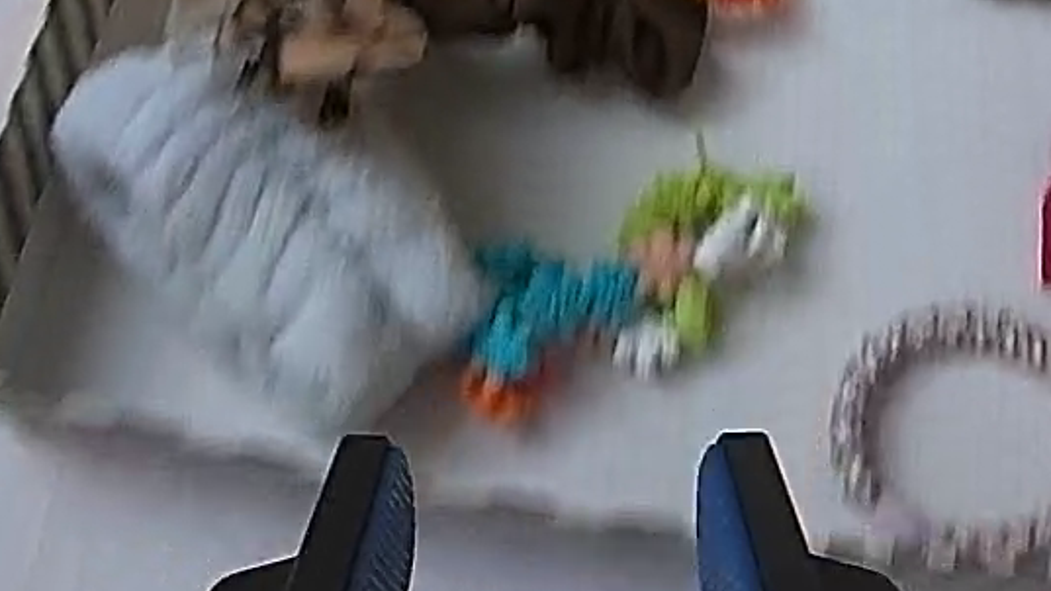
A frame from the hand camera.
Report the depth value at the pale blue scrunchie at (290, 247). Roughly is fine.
204 millimeters
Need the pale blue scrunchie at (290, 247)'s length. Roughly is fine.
82 millimeters
